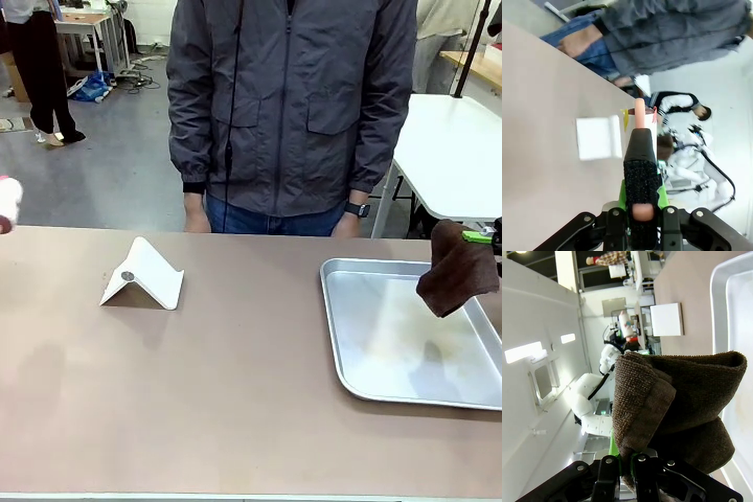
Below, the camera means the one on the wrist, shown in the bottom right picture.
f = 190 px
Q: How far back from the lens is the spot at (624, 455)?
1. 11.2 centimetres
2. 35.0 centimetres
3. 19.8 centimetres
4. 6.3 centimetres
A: 1.
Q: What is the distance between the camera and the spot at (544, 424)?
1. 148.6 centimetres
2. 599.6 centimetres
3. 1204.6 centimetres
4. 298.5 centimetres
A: 4.
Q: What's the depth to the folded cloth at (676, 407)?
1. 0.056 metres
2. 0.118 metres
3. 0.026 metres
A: 2.
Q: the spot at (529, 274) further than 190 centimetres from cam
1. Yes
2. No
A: 1.
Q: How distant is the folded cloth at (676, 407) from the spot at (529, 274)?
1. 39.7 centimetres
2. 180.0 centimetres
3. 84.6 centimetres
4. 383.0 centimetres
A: 4.
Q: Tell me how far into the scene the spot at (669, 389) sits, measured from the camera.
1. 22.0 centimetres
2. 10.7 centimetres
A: 2.
